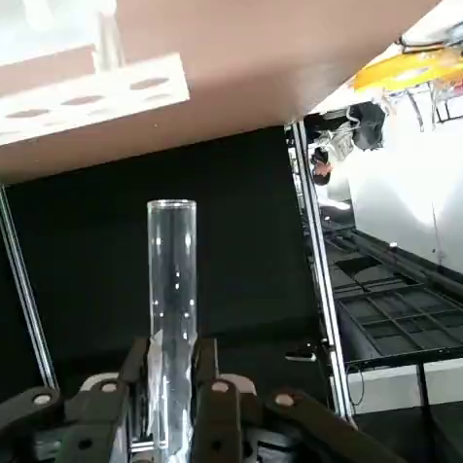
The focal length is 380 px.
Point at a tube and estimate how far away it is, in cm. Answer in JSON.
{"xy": [171, 219], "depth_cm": 13.4}
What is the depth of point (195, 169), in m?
1.40
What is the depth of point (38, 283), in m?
1.49
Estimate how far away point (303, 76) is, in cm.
66.6
